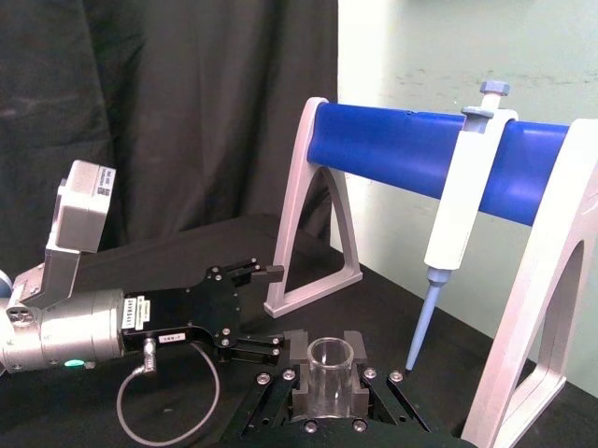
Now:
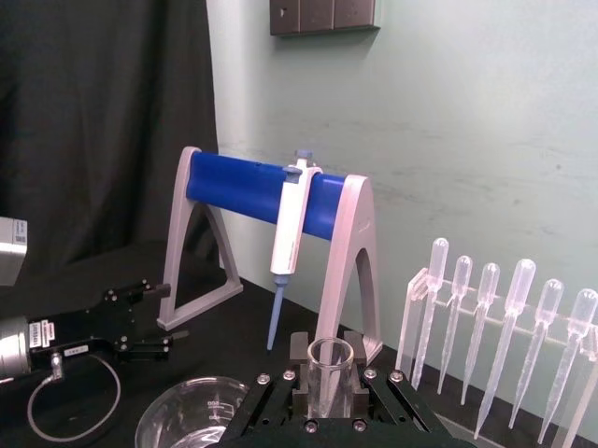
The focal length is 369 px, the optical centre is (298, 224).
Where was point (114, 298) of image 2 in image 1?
[218, 277]
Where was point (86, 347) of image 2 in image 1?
[183, 335]
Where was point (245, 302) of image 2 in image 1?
[366, 295]
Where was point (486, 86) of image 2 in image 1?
out of view
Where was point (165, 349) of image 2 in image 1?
[275, 352]
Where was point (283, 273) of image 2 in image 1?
[444, 268]
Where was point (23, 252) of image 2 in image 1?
[106, 209]
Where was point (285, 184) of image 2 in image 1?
[462, 134]
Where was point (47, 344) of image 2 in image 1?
[140, 327]
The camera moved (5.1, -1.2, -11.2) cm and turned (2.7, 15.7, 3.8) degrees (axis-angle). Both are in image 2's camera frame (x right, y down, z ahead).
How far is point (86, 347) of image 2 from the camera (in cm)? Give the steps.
Match in image 1: (183, 335)
Lens distortion: small
Without the rotation = (183, 335) rotated by (-2.7, -15.7, -3.8) degrees = (65, 383)
Parallax in y = 383 - 347 = 36 px
Pixels from centre = 383 - 224 = 159 px
Depth = (focal length × move down - pixels from centre × move ahead) / parallax = (369 × (-1.2) - 159 × (-11.2)) / 36 = (-442.8 - (-1780.8)) / 36 = 1338 / 36 = 37.2 cm
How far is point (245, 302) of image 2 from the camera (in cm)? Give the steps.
Match in image 1: (366, 295)
Lens distortion: small
Without the rotation = (366, 295) rotated by (-2.7, -15.7, -3.8) degrees = (269, 311)
Parallax in x = 269 - 245 = 24 px
Pixels from centre = 269 - 298 = -29 px
Depth = (focal length × move right - pixels from centre × move ahead) / parallax = (369 × 5.1 - (-29) × (-11.2)) / 24 = (1881.9 - 324.8) / 24 = 1557.1 / 24 = 64.9 cm
